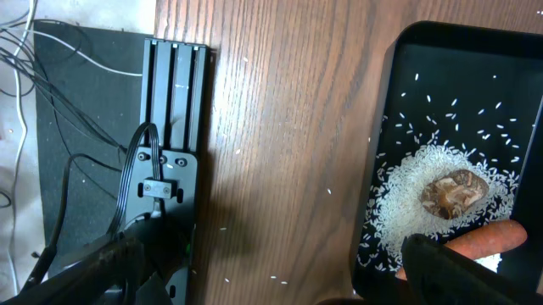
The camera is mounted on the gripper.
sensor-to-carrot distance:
27.7 centimeters
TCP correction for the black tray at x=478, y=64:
20.4 centimeters to the right / 3.2 centimeters up
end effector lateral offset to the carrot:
23.2 centimeters to the right
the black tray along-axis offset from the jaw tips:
21.3 centimeters
